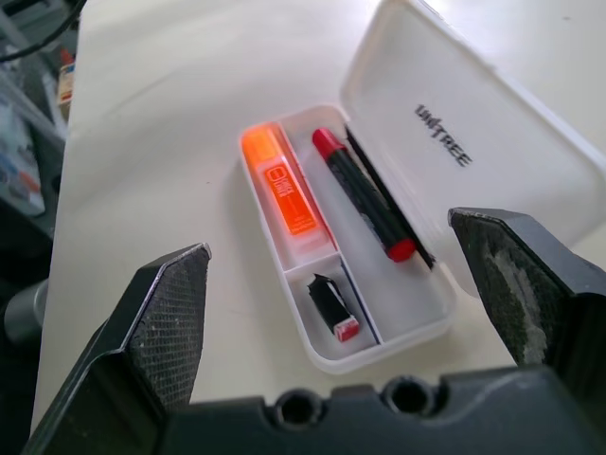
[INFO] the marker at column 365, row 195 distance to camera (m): 0.237
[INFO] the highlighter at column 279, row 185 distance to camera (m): 0.254
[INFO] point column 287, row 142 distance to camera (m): 0.282
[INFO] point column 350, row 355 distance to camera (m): 0.192
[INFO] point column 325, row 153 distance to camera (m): 0.265
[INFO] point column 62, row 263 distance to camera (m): 0.278
